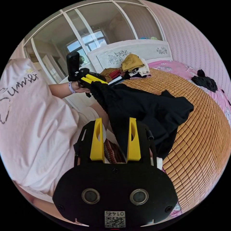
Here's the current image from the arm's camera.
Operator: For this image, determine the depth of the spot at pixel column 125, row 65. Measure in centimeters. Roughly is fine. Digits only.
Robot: 60
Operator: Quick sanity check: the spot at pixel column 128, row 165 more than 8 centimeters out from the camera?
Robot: No.
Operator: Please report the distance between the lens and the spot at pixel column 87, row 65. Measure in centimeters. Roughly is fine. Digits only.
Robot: 81
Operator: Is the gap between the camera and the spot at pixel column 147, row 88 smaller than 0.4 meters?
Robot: No.
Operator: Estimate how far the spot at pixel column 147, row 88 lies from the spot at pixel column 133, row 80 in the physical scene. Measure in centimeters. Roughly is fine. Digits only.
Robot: 26
